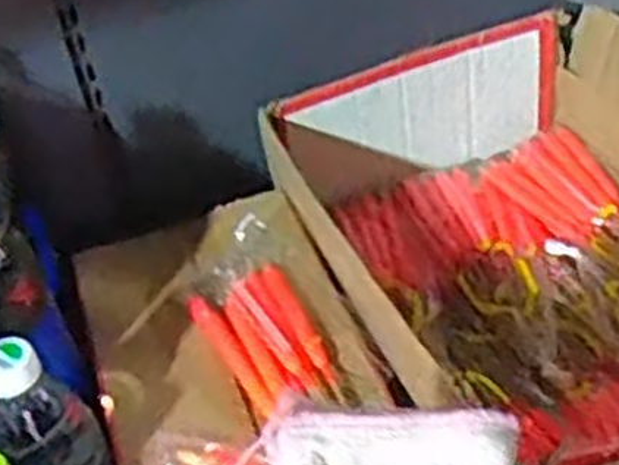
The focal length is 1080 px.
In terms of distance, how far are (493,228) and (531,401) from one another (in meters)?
0.170

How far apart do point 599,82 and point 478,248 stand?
0.194 metres

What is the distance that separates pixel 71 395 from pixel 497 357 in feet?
1.072

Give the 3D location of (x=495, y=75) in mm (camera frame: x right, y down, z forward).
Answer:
(167, -141, 958)

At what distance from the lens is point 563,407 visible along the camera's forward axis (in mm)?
795

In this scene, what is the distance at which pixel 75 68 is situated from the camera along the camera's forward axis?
0.834m

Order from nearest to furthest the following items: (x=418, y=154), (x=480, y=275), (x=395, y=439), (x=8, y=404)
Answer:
1. (x=395, y=439)
2. (x=8, y=404)
3. (x=480, y=275)
4. (x=418, y=154)

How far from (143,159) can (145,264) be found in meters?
0.087

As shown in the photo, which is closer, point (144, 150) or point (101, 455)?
point (101, 455)

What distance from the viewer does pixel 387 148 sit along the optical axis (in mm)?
969

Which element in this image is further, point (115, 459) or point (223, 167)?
point (223, 167)

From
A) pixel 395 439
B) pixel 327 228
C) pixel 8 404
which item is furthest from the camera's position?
pixel 327 228

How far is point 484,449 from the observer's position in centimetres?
37.5

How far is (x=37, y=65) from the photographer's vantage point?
82.5 cm

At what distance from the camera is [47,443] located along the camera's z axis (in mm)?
683

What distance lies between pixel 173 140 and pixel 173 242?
3.34 inches

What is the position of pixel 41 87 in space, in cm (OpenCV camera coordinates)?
(-20.2, -11.0, 83.1)

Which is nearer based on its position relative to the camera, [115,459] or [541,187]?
[115,459]

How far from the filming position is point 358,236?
36.74 inches

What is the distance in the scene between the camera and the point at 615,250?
89.0 centimetres

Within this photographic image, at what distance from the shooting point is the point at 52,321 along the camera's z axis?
0.719m

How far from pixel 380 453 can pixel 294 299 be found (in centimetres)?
39.3

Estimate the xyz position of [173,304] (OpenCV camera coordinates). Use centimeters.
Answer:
(-10.1, 5.4, 82.6)
